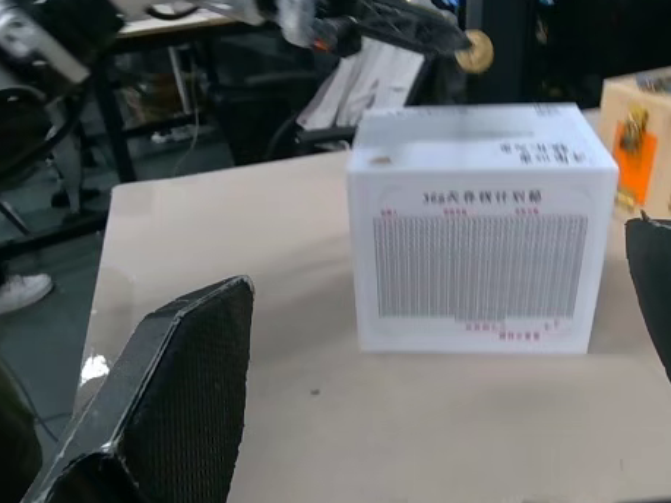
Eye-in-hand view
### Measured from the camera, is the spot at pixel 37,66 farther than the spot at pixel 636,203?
no

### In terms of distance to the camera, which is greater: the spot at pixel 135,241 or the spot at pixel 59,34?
the spot at pixel 135,241

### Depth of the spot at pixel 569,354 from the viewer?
0.418 m

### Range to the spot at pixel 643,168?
0.493 m

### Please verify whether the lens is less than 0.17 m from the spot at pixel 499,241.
no

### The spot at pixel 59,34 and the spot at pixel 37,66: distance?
0.023 m

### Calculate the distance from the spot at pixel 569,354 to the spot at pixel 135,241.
0.385 m

